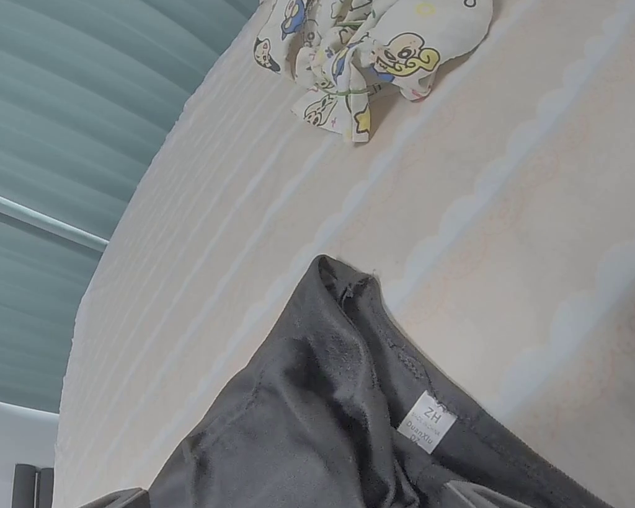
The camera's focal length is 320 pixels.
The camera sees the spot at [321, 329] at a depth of 0.167 metres.
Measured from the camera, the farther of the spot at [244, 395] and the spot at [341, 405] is the spot at [244, 395].
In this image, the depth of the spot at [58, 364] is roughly 1.630 metres.
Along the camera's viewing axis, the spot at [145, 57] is 1.196 metres out.
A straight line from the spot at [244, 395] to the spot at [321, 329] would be 0.071 metres long.
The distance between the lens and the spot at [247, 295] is 0.266 metres.
